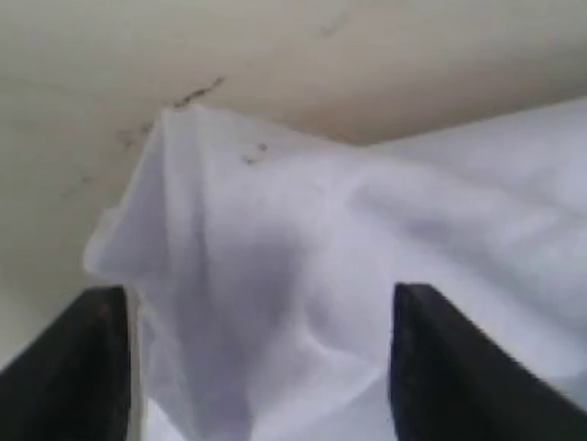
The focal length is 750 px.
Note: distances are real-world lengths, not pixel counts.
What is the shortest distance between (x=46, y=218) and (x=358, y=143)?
0.246 feet

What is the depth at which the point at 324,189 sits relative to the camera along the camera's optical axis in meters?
0.161

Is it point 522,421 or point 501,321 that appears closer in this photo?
point 522,421

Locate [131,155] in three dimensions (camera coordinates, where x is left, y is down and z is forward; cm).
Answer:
(3.8, -1.5, 17.1)

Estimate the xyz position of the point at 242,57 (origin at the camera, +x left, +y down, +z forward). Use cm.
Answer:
(1.1, -3.7, 16.7)

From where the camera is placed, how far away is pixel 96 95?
0.548 ft

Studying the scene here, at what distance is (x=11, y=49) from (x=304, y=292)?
85 millimetres

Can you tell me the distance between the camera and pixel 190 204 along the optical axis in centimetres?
16.3

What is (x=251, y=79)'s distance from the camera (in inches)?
6.62

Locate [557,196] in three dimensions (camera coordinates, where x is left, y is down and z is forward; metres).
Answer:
(-0.057, -0.005, 0.168)

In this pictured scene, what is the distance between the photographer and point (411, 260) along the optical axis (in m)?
0.167

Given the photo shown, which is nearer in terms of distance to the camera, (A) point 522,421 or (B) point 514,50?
(A) point 522,421

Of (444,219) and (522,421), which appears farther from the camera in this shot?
(444,219)

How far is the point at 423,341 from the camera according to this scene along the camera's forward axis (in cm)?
10.3

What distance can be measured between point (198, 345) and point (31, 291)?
44mm

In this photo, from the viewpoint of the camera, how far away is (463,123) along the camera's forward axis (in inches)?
6.86

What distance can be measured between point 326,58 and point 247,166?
0.103 feet

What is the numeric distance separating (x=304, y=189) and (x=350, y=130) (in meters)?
0.021

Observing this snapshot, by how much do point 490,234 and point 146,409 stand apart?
0.088 meters

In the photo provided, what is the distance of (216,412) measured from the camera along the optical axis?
0.174 metres

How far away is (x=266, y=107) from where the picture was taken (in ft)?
0.558
